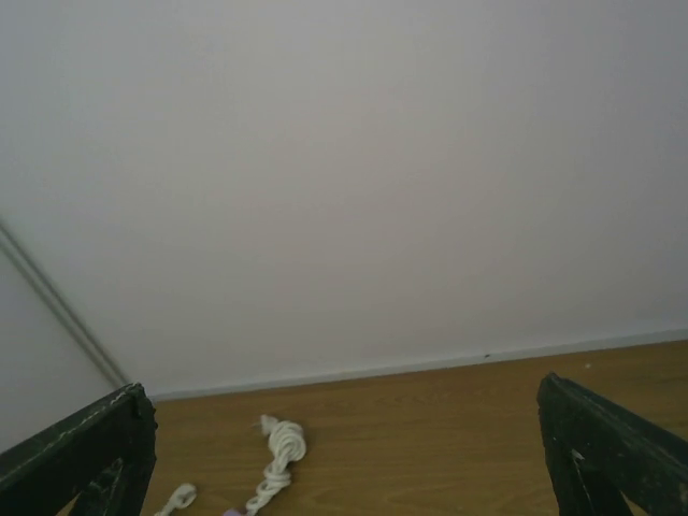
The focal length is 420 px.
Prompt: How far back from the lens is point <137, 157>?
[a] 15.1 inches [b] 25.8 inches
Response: [b] 25.8 inches

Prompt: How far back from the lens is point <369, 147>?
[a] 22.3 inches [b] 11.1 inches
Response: [a] 22.3 inches

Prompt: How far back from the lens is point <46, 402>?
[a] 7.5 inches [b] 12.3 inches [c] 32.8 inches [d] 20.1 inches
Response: [c] 32.8 inches

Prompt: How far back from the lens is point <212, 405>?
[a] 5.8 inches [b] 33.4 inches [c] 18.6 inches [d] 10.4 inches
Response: [b] 33.4 inches

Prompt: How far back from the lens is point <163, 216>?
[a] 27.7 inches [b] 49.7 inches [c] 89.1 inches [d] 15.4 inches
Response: [a] 27.7 inches

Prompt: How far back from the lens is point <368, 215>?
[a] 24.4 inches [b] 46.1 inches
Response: [a] 24.4 inches

